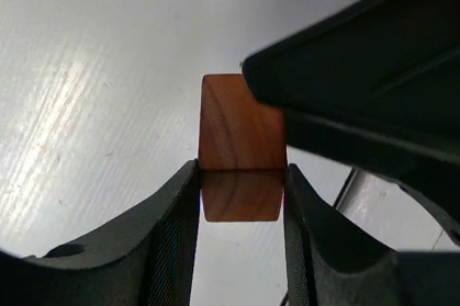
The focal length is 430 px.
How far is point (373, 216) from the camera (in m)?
0.339
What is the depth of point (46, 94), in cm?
28.0
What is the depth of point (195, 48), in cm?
29.4
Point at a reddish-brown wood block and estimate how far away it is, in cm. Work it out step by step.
Pixel: (242, 131)
Endpoints: (200, 122), (283, 122)
Size in pixels = 283 - 200 = 83 px
True size ≈ 2.9 cm
Depth = focal length · true size / size in pixels = 430 · 2.9 / 83 = 15.0 cm
